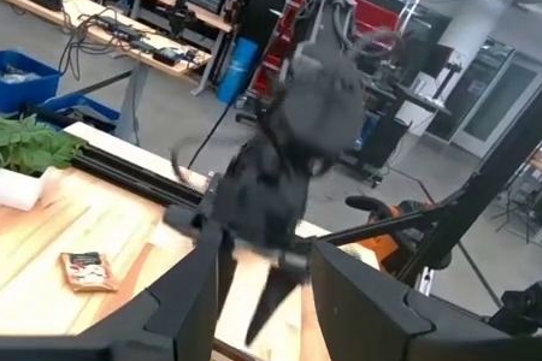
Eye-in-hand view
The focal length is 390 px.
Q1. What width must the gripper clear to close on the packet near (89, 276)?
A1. 6.1 centimetres.

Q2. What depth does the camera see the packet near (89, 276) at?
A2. 52.3 centimetres.

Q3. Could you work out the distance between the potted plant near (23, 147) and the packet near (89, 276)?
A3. 19.6 centimetres.

